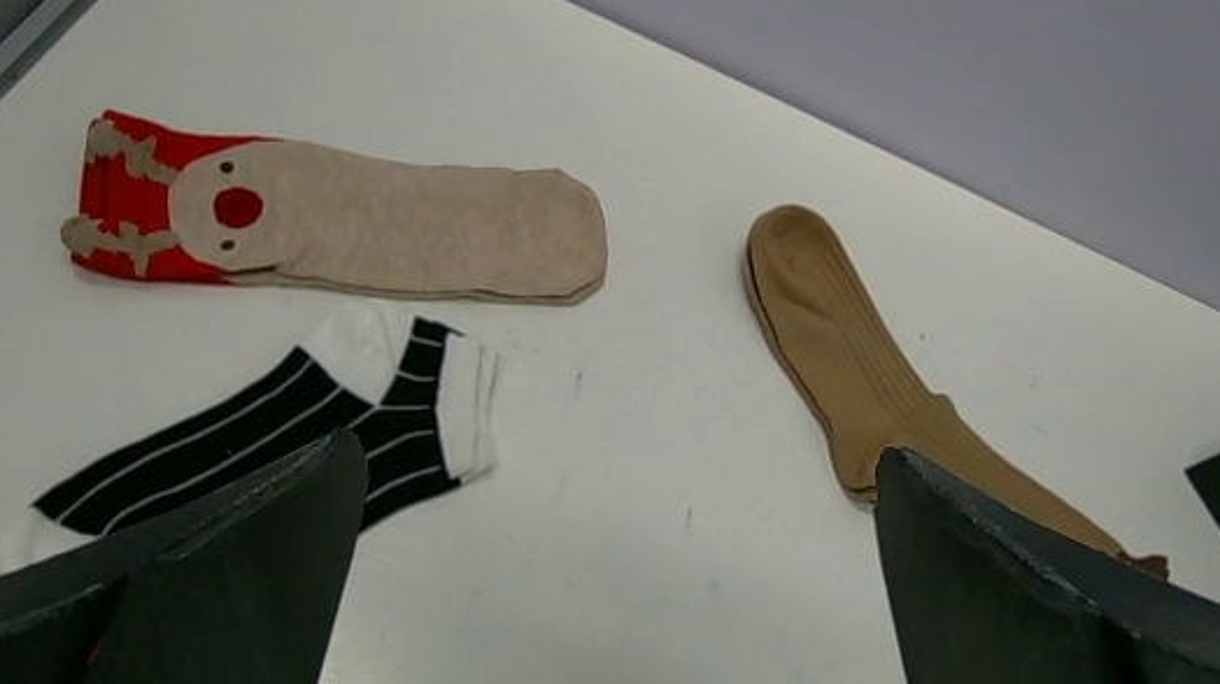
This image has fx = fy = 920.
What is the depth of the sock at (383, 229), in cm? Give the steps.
Real size ≈ 24.4 cm
Edges: (81, 190), (607, 259)
Size in the image = √((607 − 81)² + (259 − 190)²) = 531 px
Distance = focal length × real size ÷ size in the image = 920 × 24.4 ÷ 531 = 42.3 cm
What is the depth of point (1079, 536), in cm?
51.3
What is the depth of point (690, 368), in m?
0.48
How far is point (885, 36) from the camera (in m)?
0.56
